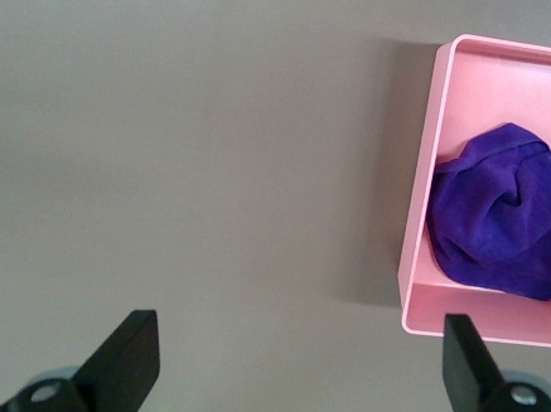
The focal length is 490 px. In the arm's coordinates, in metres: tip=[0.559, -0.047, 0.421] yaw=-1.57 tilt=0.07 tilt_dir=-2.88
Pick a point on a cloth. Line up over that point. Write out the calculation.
Cloth: pixel (496, 207)
Spot straight below the gripper: (318, 130)
Error right in the image ≈ 0.204 m
Error up in the image ≈ -0.087 m
Image right, in the arm's axes = (cos(yaw), sin(yaw)) = (cos(-1.57), sin(-1.57)) = (0.001, -1.000)
Image up, in the arm's axes = (-sin(yaw), cos(yaw)) = (1.000, 0.001)
Move = error right × image right + error up × image up = 0.204 × (0.001, -1.000) + (-0.087) × (1.000, 0.001) = (-0.087, -0.204) m
New position = tip + move = (0.559, -0.047) + (-0.087, -0.204) = (0.472, -0.251) m
Length of the move = √((-0.087)² + (-0.204)²) = 0.222 m
Lined up to begin with (within 0.02 m)? 0.222 ≥ 0.02, so no
